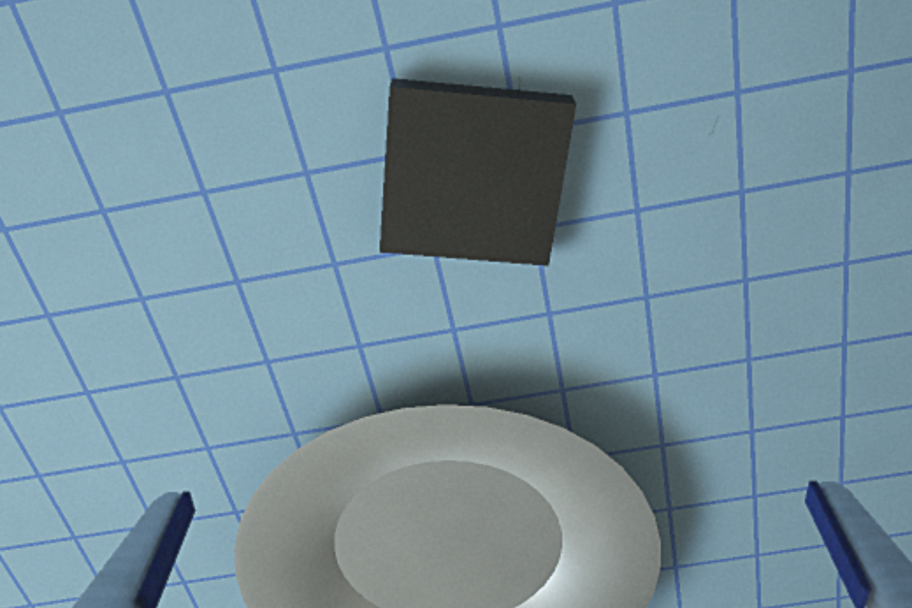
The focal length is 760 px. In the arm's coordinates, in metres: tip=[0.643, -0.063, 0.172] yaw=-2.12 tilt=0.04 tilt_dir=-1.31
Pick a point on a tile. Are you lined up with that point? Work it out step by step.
Tile: pixel (473, 171)
Where the gripper would land: (477, 221)
Error right in the image ~ 0.000 m
Error up in the image ~ 0.014 m
Image right, in the arm's axes = (cos(yaw), sin(yaw)) = (cos(-2.12), sin(-2.12)) = (-0.522, -0.853)
Image up, in the arm's axes = (-sin(yaw), cos(yaw)) = (0.853, -0.522)
Move = error right * image right + error up * image up = 0.000 * (-0.522, -0.853) + 0.014 * (0.853, -0.522) = (0.012, -0.007) m
Target = tip + move = (0.643, -0.063) + (0.012, -0.007) = (0.655, -0.070) m
Length of the move = sqrt(0.012**2 + (-0.007)**2) = 0.014 m
Lined up (within 0.02 m)? 0.014 < 0.02, so yes
